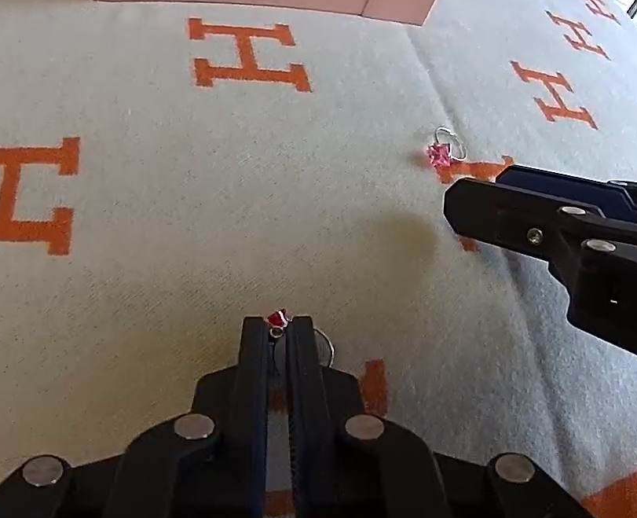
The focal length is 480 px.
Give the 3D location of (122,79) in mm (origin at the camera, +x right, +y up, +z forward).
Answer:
(-72, 65, 159)

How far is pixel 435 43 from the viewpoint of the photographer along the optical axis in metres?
0.225

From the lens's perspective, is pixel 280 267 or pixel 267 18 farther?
pixel 267 18

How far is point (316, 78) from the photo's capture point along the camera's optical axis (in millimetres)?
186

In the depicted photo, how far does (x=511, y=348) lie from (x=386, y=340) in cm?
4.7

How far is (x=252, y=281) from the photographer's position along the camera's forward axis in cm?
13.9

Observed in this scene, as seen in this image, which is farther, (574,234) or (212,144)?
(212,144)

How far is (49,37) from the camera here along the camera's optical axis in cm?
15.9

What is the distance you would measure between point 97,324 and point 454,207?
0.378 ft

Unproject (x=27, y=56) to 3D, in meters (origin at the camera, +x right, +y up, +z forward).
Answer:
(-0.113, 0.078, 0.152)

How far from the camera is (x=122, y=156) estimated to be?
0.474 ft

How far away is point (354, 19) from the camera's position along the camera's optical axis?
0.703 ft

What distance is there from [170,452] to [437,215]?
0.128m

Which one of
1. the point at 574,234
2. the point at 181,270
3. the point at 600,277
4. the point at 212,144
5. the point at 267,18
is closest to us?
the point at 600,277

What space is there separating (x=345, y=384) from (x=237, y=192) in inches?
3.17

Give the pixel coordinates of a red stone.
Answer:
(276, 320)

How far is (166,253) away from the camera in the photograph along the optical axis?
0.442ft

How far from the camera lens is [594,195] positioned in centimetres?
14.6
